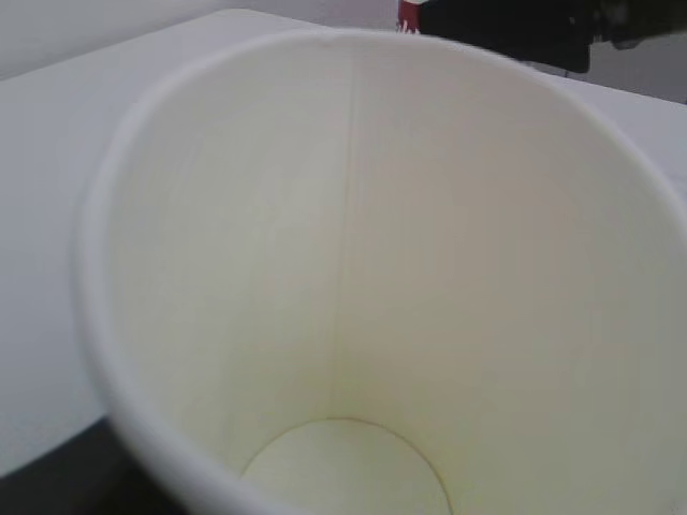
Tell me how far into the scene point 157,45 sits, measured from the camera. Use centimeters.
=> 47.8 centimeters
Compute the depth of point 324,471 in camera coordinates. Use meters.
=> 0.161 meters
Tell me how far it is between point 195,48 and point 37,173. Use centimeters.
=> 23.5 centimeters
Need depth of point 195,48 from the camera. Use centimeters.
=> 48.0 centimeters
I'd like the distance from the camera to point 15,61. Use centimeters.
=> 41.0 centimeters
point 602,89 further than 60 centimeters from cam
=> no
